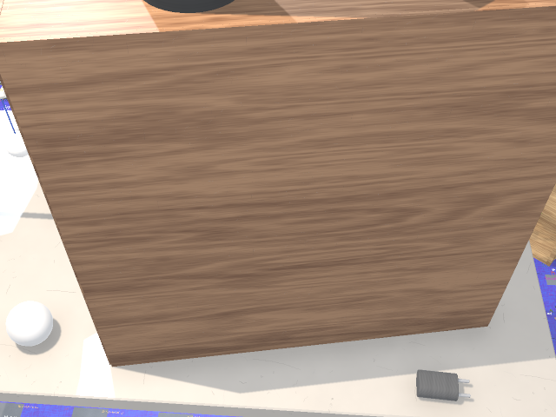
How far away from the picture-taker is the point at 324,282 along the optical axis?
0.764 meters

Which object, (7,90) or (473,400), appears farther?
(473,400)

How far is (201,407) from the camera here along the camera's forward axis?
82.3 cm

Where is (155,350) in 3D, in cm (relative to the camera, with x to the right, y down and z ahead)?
(-15.1, 17.6, 83.2)

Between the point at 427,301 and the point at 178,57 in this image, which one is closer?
the point at 178,57

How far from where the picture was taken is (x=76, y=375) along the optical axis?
84.1cm

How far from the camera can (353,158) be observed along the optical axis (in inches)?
24.21

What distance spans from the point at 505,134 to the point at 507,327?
369 mm

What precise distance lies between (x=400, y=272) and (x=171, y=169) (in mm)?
308

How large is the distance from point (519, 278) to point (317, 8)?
1.924ft

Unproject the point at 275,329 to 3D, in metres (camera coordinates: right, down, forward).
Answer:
(-0.003, 0.149, 0.830)

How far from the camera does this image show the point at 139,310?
760mm

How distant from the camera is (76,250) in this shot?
2.184ft

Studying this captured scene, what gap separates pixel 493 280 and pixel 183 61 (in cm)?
48.3

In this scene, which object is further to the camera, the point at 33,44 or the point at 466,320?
the point at 466,320

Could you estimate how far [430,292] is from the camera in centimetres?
80.8

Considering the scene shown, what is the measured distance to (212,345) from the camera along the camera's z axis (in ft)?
2.754

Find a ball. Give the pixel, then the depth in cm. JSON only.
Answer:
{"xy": [15, 144], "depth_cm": 81.2}
